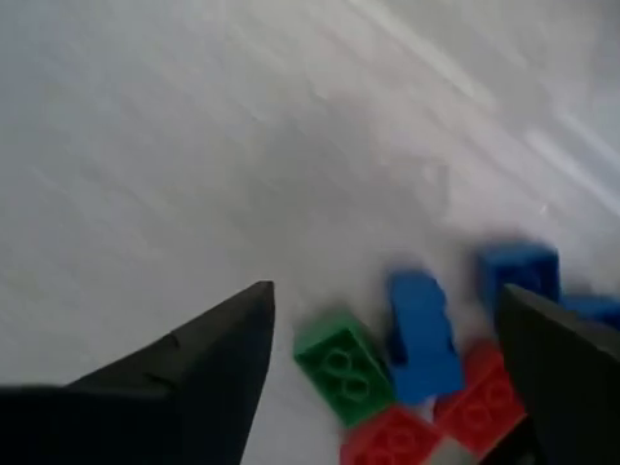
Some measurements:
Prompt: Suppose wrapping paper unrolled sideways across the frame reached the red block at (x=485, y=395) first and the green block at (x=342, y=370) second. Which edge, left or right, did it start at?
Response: right

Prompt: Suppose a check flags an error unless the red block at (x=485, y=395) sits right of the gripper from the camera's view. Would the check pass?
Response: yes

